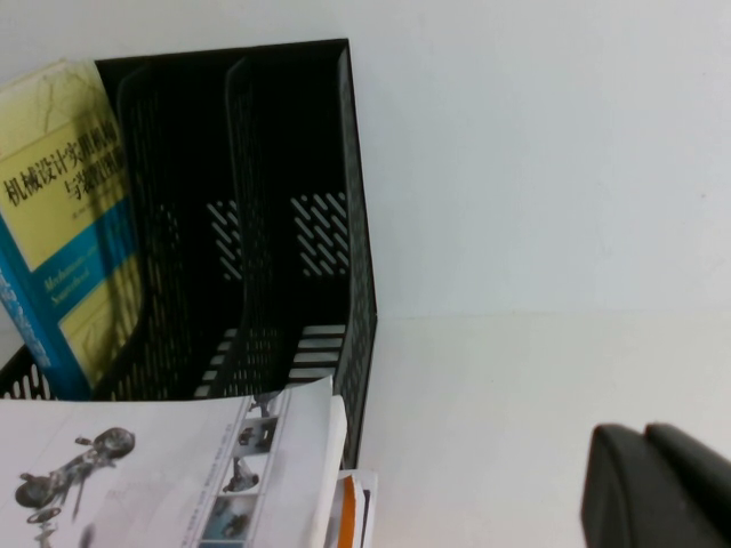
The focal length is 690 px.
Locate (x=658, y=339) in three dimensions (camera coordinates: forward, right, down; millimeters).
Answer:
(650, 276, 47)

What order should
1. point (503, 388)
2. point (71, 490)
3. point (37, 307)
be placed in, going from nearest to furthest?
point (71, 490) < point (37, 307) < point (503, 388)

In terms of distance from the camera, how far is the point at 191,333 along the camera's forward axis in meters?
0.66

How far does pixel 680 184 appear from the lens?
0.62 metres

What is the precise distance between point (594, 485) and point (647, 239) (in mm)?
590

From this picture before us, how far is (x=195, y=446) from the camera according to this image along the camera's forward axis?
369mm

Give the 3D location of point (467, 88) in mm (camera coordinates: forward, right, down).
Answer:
(599, 91, -173)

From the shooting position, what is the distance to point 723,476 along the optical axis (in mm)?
95

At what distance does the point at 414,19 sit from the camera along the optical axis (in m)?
0.57

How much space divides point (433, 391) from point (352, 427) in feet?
0.35

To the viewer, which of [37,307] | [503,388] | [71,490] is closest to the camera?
[71,490]

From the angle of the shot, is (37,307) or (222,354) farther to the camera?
(222,354)

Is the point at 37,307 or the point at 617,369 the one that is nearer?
the point at 37,307

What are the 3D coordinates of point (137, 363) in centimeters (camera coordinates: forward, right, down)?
(55.2, -17.8, 5.9)

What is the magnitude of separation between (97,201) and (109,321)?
0.327ft

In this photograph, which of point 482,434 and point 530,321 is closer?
point 482,434

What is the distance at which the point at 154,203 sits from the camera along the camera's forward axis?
60.4 centimetres

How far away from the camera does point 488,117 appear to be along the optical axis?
61.0 cm

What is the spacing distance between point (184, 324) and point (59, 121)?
0.21 m

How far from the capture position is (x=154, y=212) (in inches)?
23.75

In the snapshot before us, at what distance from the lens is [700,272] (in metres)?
0.66

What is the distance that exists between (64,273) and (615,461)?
0.50m

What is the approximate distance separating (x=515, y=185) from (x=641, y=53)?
0.15 meters
